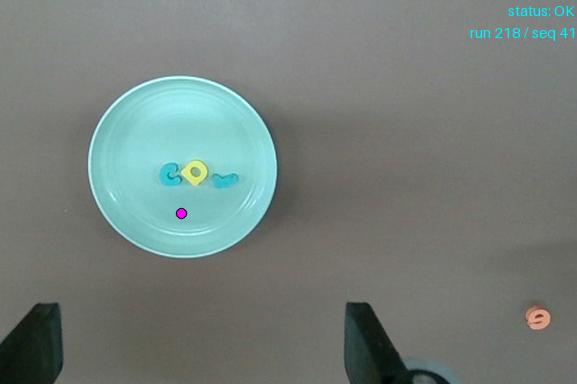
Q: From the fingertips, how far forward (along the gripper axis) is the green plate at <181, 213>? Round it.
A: 36 cm
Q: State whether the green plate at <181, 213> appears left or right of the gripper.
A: left
